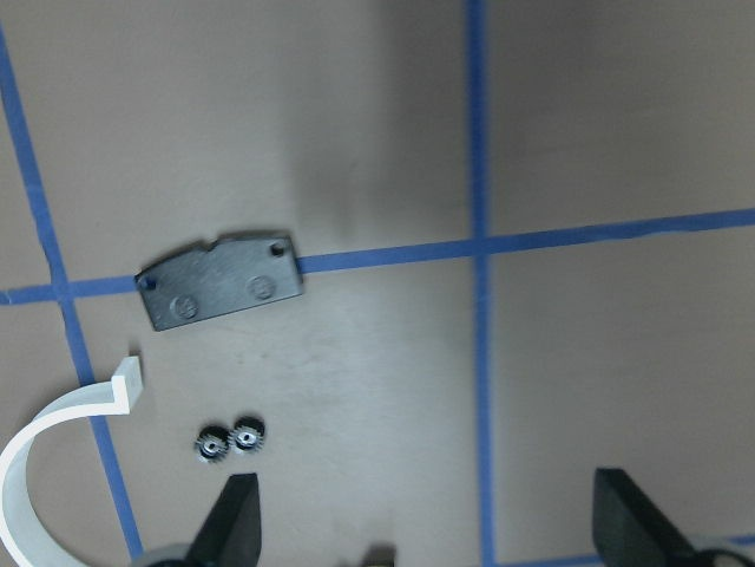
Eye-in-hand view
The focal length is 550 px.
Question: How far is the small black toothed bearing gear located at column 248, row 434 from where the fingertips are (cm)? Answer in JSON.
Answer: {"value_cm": 21.3}

